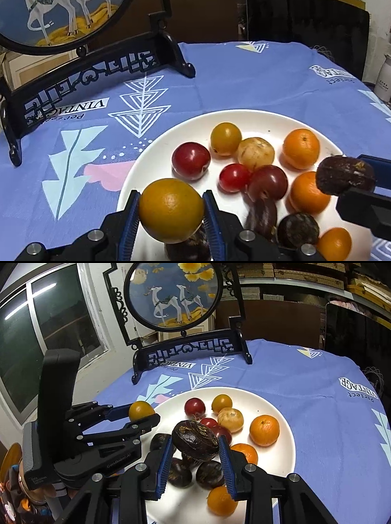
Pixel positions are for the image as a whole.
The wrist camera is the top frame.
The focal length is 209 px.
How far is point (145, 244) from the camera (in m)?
0.162
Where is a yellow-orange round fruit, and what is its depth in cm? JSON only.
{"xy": [171, 210], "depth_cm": 9.4}
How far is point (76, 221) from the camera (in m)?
0.203
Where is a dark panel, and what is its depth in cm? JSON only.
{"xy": [309, 17], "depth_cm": 79.4}
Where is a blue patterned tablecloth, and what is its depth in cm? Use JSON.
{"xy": [21, 200], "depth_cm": 23.0}
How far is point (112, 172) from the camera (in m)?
0.248
